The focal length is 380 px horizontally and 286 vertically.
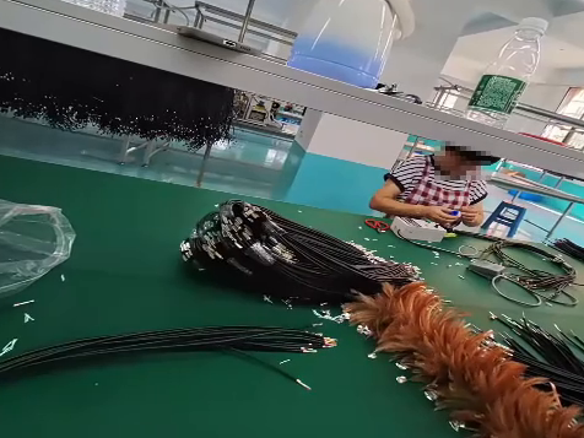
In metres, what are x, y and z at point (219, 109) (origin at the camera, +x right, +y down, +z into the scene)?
(-0.341, -0.719, 1.908)

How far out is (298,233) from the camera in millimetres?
816

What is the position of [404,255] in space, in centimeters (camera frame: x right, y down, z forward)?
(31.3, 12.9, 103.1)

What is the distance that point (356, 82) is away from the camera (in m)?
0.448

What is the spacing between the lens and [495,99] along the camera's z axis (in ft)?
1.452

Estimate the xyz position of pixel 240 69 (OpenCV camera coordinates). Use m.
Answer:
(-0.048, -0.197, 0.376)

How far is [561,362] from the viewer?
2.143 feet

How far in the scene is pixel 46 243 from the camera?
0.703 meters

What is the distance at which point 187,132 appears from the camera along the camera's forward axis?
1.991 m

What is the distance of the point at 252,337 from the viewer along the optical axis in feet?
1.779

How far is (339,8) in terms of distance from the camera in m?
0.424

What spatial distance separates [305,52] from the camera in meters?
0.436

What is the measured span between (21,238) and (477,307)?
2.867 feet
